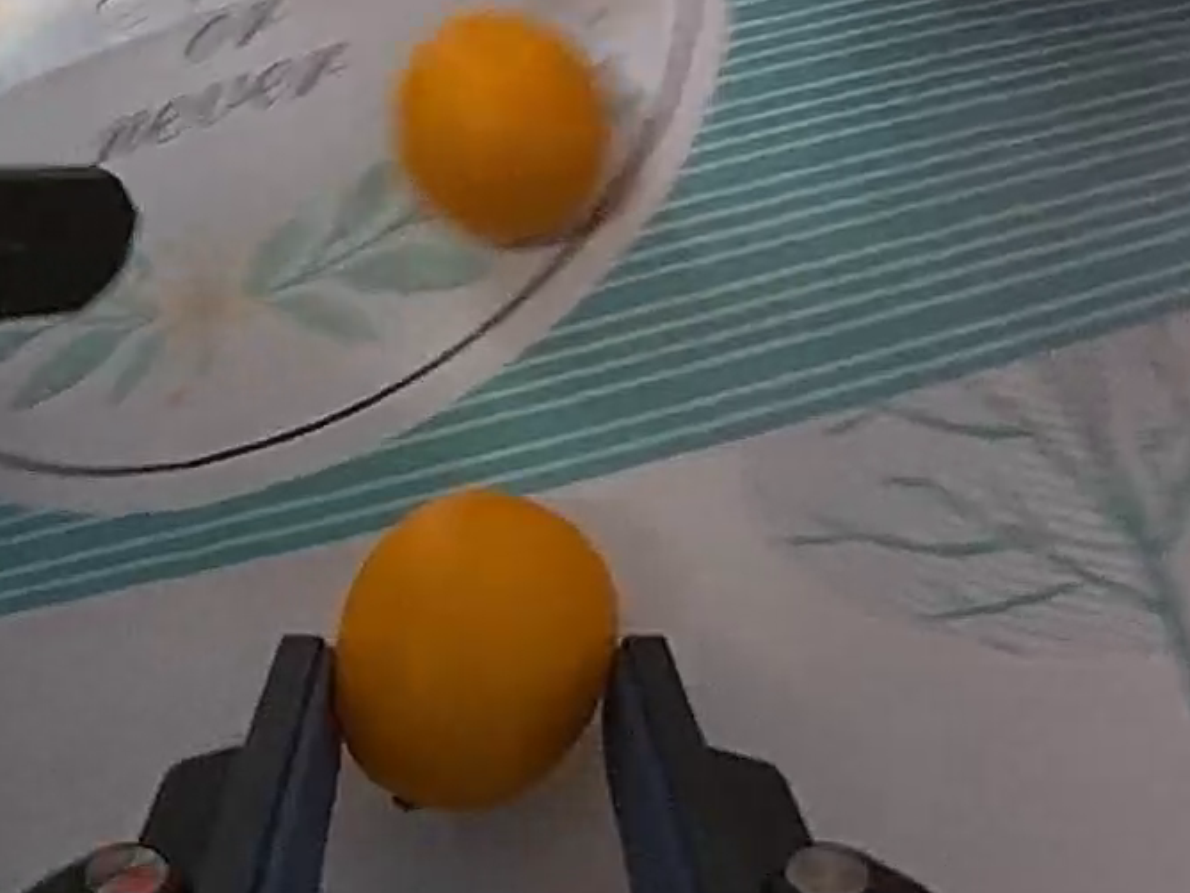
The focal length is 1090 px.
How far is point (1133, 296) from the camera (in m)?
0.141
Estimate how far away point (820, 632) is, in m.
0.133
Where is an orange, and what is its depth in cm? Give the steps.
Pixel: (475, 582)
Edge pixels: (423, 808), (519, 497)
Span in the image = √((519 - 423)² + (808 - 497)²) = 325 px
Real span ≈ 3.6 cm
Depth = focal length · real span / span in the image = 1090 · 3.6 / 325 = 12.1 cm
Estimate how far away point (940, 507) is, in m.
0.136
